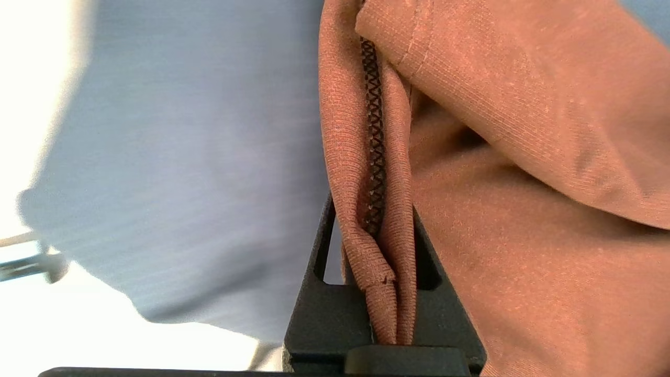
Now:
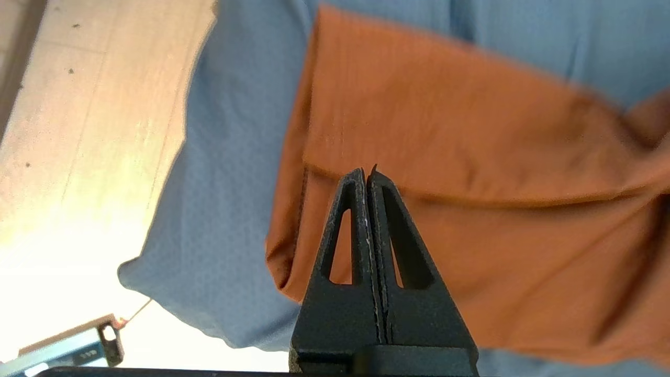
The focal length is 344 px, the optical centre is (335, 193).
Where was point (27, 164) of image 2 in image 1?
out of view
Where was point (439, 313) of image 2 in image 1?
on the gripper
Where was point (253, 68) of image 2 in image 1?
out of view
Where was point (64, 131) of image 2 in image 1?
out of view
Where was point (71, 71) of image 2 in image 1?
out of view
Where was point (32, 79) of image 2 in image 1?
out of view
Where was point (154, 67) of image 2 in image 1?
out of view
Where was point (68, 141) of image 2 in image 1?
out of view
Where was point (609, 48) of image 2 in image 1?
out of view
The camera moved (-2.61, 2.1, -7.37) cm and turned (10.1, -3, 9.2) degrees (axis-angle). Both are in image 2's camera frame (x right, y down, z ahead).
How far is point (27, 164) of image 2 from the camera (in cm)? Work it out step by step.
Match in image 1: out of view, so can't triangulate
Depth ≈ 81.9 cm
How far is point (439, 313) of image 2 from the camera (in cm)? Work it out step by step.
Match in image 1: it moves with the camera, so can't triangulate
Depth ≈ 7.7 cm
